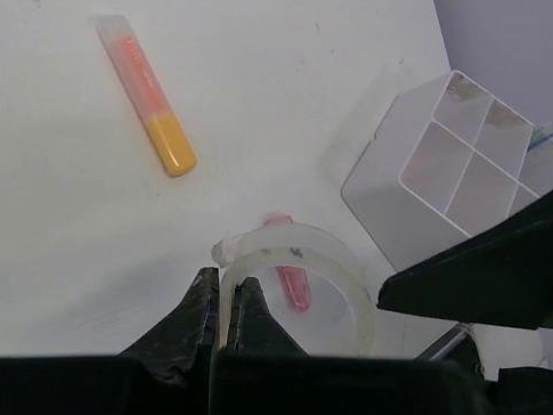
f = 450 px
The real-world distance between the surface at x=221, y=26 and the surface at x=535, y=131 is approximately 0.353 meters.
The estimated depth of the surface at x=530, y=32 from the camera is 0.624 meters.
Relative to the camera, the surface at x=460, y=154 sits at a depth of 0.454 meters.
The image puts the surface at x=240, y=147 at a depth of 0.378 meters.
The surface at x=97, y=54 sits 0.308 meters from the camera.
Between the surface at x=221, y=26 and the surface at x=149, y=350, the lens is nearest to the surface at x=149, y=350.
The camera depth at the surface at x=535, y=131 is 0.503 meters.
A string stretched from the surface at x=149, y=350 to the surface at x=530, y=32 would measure 0.700 meters.
